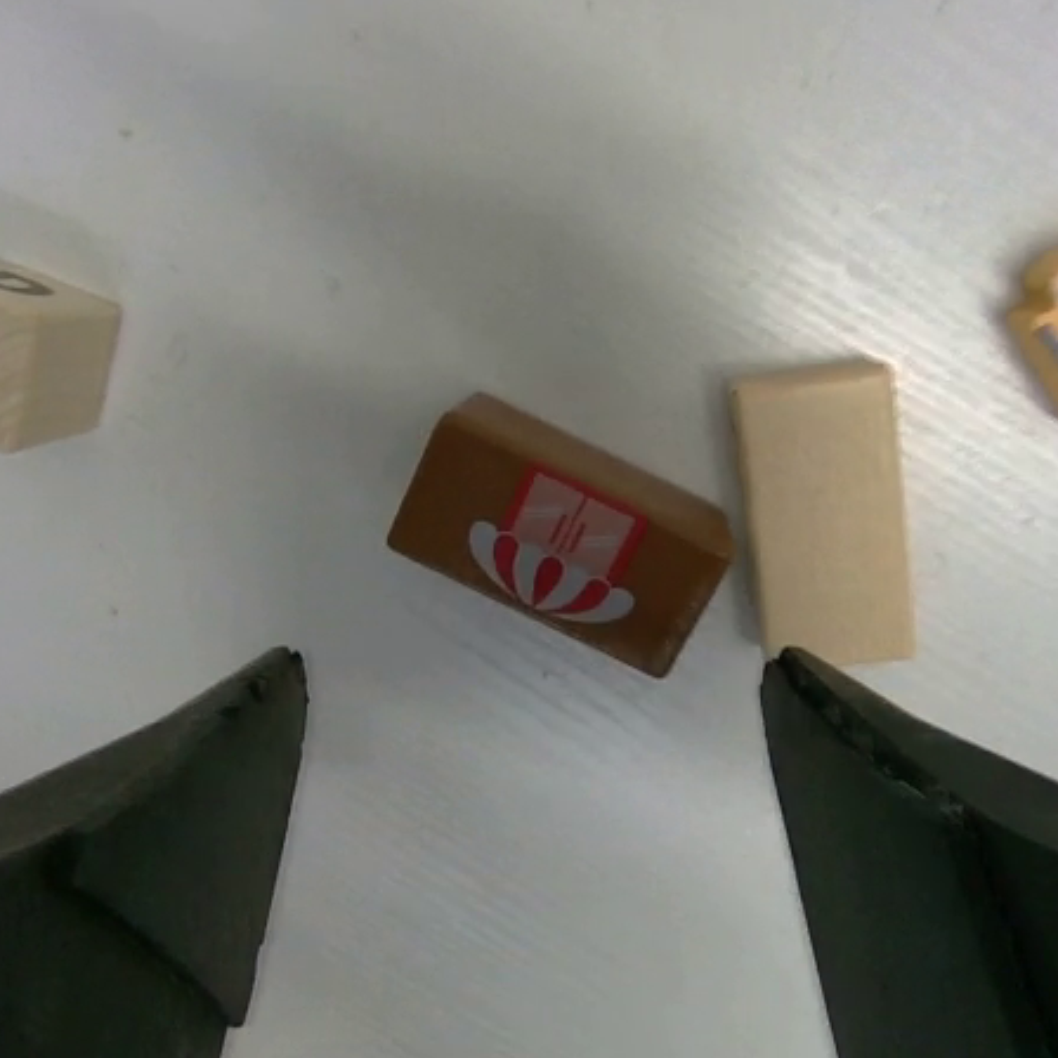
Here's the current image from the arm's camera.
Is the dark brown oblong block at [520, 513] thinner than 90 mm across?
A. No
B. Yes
B
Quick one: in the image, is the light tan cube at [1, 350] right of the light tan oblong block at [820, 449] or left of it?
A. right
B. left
B
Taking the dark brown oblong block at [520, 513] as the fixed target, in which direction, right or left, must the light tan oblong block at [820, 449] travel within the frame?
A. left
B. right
A
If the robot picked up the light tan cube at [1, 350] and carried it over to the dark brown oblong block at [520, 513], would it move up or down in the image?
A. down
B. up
A
